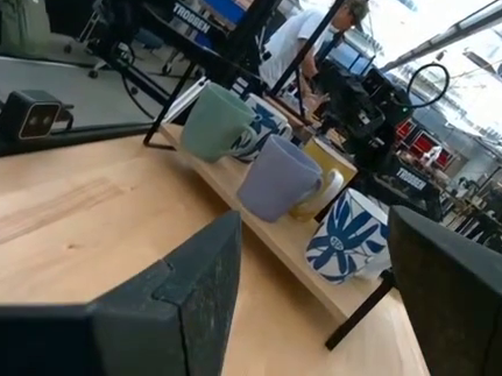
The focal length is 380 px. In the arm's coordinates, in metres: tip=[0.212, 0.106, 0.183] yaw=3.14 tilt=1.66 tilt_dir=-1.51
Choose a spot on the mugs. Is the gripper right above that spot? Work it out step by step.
Mugs: pixel (281, 176)
Spot straight below the gripper: below the picture
Gap right in the picture ≈ 0.060 m
Gap up in the picture ≈ 0.377 m
Picture right, in the arm's axes = (cos(yaw), sin(yaw)) = (cos(3.14), sin(3.14)) = (-1.000, 0.002)
Picture up, in the arm's axes = (-sin(yaw), cos(yaw)) = (-0.002, -1.000)
Move = gap right × picture right + gap up × picture up = 0.060 × (-1.000, 0.002) + 0.377 × (-0.002, -1.000) = (-0.061, -0.377) m
New position = tip + move = (0.212, 0.106) + (-0.061, -0.377) = (0.151, -0.271) m
Length of the move = √((-0.061)² + (-0.377)²) = 0.382 m
Lined up (within 0.02 m)? 0.382 ≥ 0.02, so no
